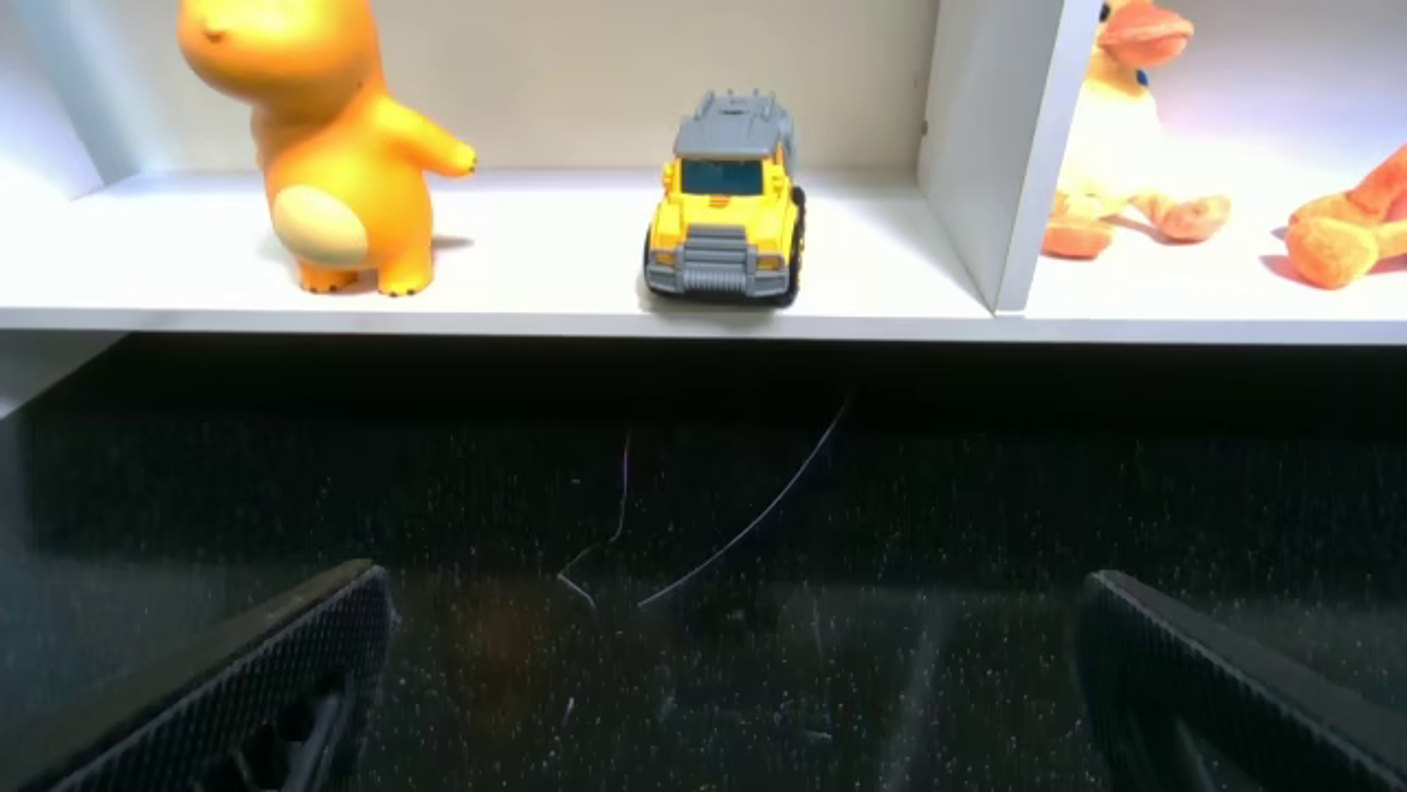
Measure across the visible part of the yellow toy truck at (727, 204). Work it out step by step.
Physical span ≈ 7.9 cm
Endpoints: (720, 295), (736, 96)
Span in the image = √((736 − 720)² + (295 − 96)²) = 200 px
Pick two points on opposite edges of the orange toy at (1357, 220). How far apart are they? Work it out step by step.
Physical span ≈ 3.1 cm
Endpoints: (1342, 193), (1382, 261)
Span in the image = √((1382 − 1342)² + (261 − 193)²) = 79 px
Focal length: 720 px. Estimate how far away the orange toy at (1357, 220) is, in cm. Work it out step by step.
Distance from the camera = focal length × physical span ÷ span in the image = 720 × 3.1 ÷ 79 = 28.3 cm
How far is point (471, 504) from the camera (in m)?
0.344
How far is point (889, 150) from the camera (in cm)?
44.9
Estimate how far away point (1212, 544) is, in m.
0.310
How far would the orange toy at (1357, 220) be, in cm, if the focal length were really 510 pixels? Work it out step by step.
Distance from the camera = focal length × physical span ÷ span in the image = 510 × 3.1 ÷ 79 = 20.0 cm
